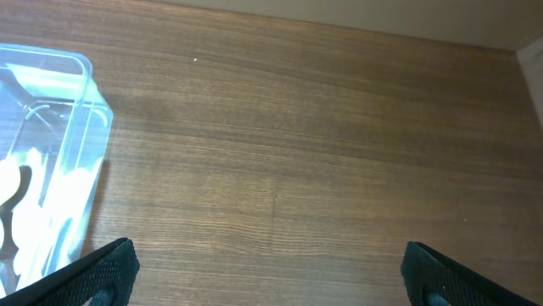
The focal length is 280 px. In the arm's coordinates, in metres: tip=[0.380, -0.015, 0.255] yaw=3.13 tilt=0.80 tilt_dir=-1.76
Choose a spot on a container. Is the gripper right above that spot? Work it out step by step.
Container: at (55, 111)
Where the gripper would land: (230, 254)
Offset right in the image: about -0.241 m
Offset up in the image: about 0.175 m
Image right, in the arm's axes = (cos(yaw), sin(yaw)) = (cos(3.13), sin(3.13)) = (-1.000, 0.012)
Image up, in the arm's axes = (-sin(yaw), cos(yaw)) = (-0.012, -1.000)
Move = offset right * image right + offset up * image up = -0.241 * (-1.000, 0.012) + 0.175 * (-0.012, -1.000) = (0.239, -0.178) m
Target = tip + move = (0.380, -0.015) + (0.239, -0.178) = (0.619, -0.193) m
Length of the move = sqrt(0.239^2 + (-0.178)^2) = 0.298 m
Lined up (within 0.02 m)? 0.298 >= 0.02, so no
